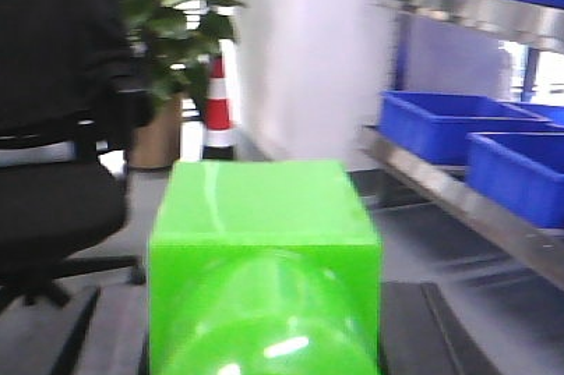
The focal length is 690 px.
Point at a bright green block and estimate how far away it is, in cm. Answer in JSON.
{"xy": [264, 347], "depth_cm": 7.6}
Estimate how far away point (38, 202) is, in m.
1.620
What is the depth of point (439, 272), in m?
2.150
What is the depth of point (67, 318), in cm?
9.9
